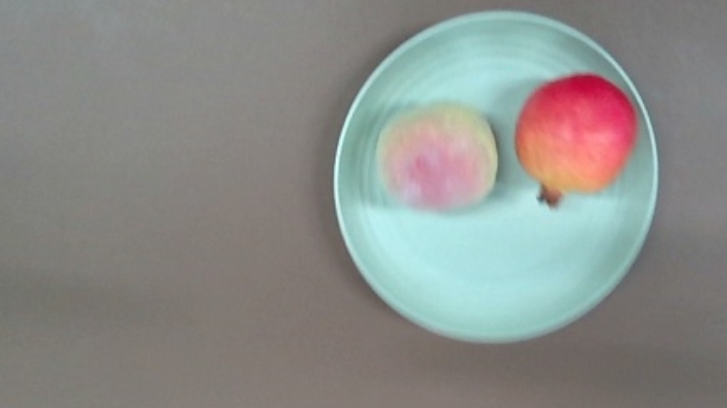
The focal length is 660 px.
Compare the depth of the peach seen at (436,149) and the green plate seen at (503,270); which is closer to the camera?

The peach

